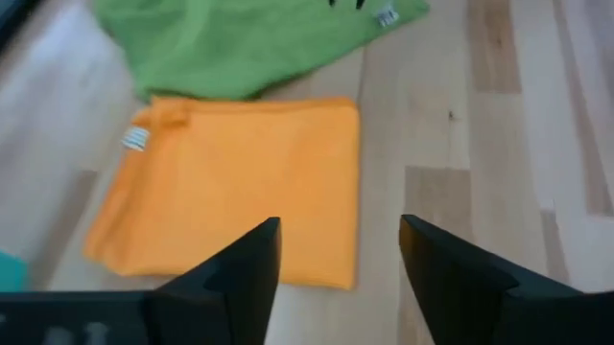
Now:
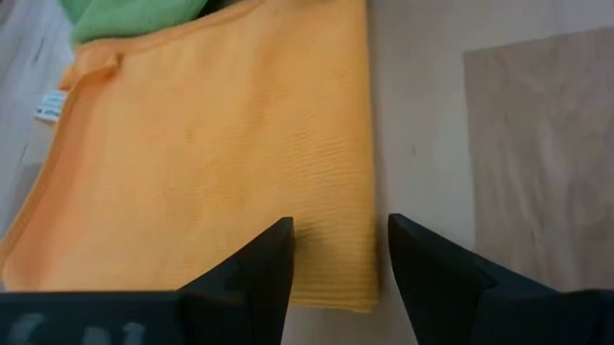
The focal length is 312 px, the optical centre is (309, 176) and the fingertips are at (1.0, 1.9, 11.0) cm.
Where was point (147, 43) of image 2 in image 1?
[211, 109]
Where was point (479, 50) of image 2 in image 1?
[413, 166]
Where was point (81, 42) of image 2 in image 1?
[154, 93]
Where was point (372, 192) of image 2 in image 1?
[354, 233]
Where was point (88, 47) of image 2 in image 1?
[164, 100]
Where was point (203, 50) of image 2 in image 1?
[256, 127]
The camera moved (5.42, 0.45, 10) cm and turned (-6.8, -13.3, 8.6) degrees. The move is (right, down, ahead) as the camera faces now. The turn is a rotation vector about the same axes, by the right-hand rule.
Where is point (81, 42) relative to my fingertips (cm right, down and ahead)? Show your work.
Same point in image 1: (154, 93)
Lens distortion: small
With the camera's turn undone = (154, 93) rotated by (6.8, 13.3, -8.6) degrees = (220, 79)
Disparity in x = 220 - 81 = 139 px
Pixels from centre = 220 - 309 = -89 px
Depth = (focal length · move right - pixels from centre · move ahead) / disparity = (312 · 5.42 - (-89) · 10) / 139 = (1691.04 - (-890)) / 139 = 2581.04 / 139 = 18.6 cm
Right of the camera ≈ -13.8 cm
Down from the camera ≈ -8.1 cm
From the fingertips = (right, down, depth) - fingertips = (-13.8, -8.1, 18.6) - (1.0, 1.9, 11.0) = (-14.8, -10.0, 7.6) cm
If I closed now, would that point be between the fingertips? no
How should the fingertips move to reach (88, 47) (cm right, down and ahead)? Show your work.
Same point in image 1: (164, 100)
Lens distortion: small
With the camera's turn undone = (164, 100) rotated by (6.8, 13.3, -8.6) degrees = (230, 84)
Disparity in x = 230 - 88 = 142 px
Pixels from centre = 230 - 309 = -79 px
Depth = (focal length · move right - pixels from centre · move ahead) / disparity = (312 · 5.42 - (-79) · 10) / 142 = (1691.04 - (-790)) / 142 = 2481.04 / 142 = 17.5 cm
Right of the camera ≈ -12.6 cm
Down from the camera ≈ -7.3 cm
From the fingertips = (right, down, depth) - fingertips = (-12.6, -7.3, 17.5) - (1.0, 1.9, 11.0) = (-13.6, -9.2, 6.5) cm
If I closed now, would that point be between the fingertips? no
